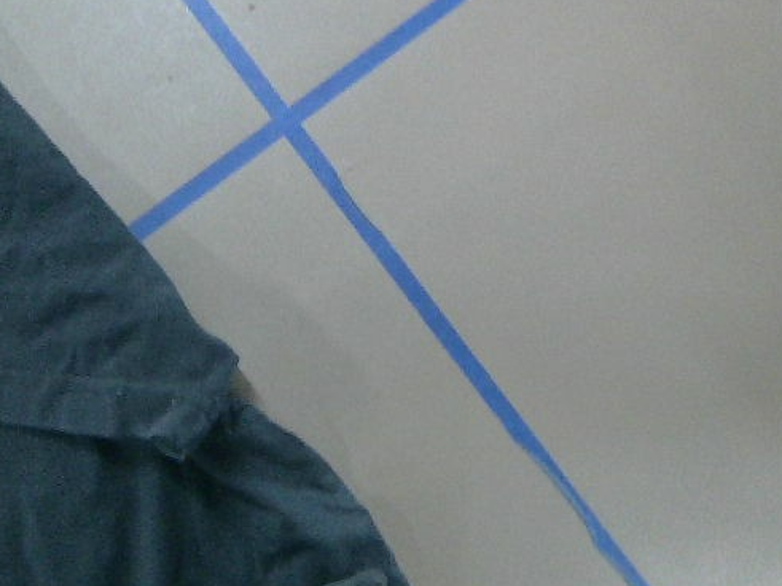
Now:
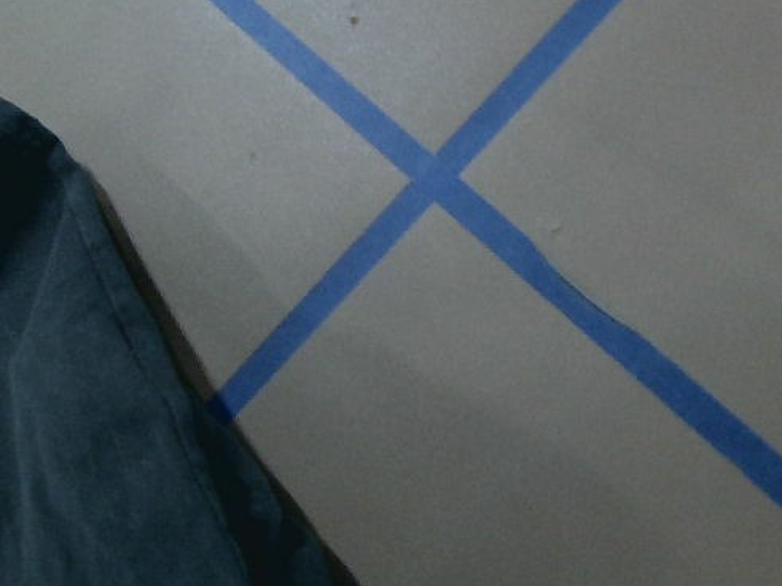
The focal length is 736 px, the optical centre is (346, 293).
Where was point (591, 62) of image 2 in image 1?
[386, 77]
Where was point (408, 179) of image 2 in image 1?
[270, 117]
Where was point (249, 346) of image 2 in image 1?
[151, 200]
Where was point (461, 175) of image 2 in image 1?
[302, 123]
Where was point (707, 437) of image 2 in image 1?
[405, 291]
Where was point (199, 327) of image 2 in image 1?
[117, 182]
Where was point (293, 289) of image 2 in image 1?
[186, 170]
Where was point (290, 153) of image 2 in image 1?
[197, 83]
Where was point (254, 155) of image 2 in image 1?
[171, 77]
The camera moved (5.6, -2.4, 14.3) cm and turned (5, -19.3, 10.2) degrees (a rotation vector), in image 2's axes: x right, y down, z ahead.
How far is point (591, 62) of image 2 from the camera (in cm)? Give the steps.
In image 1: (386, 77)
Lens distortion: small
Without the rotation = (386, 77) rotated by (-5, 19.3, -10.2) degrees = (607, 106)
Shift in y = 106 - 62 = 44 px
Pixels from centre = 106 - 293 = -187 px
Depth = (focal length · move down - pixels from centre · move ahead) / shift = (736 · (-2.4) - (-187) · 14.3) / 44 = (-1766.4 - (-2674.1)) / 44 = 907.7 / 44 = 20.6 cm
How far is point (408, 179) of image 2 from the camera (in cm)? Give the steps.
In image 1: (270, 117)
Lens distortion: small
Without the rotation = (270, 117) rotated by (-5, 19.3, -10.2) degrees = (495, 176)
Shift in x = 495 - 408 = 87 px
Pixels from centre = 495 - 346 = 149 px
Depth = (focal length · move right - pixels from centre · move ahead) / shift = (736 · 5.6 - 149 · 14.3) / 87 = (4121.6 - 2130.7) / 87 = 1990.9 / 87 = 22.9 cm
